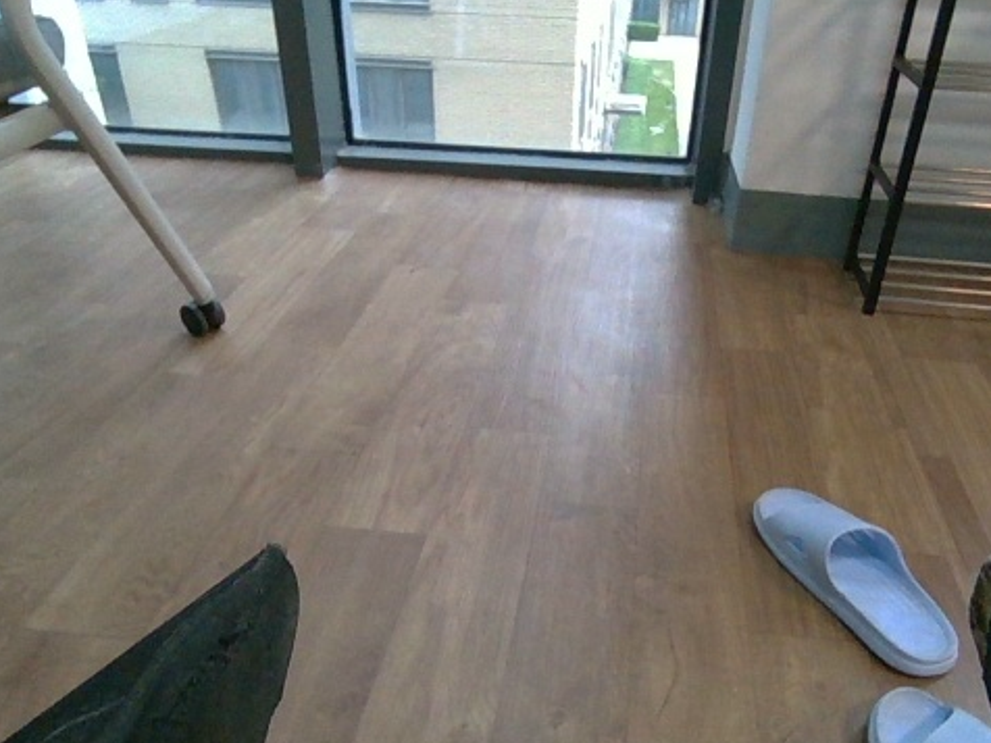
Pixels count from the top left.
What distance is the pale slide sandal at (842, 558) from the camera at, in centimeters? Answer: 79.4 cm
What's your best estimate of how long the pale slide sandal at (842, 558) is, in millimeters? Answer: 233 mm
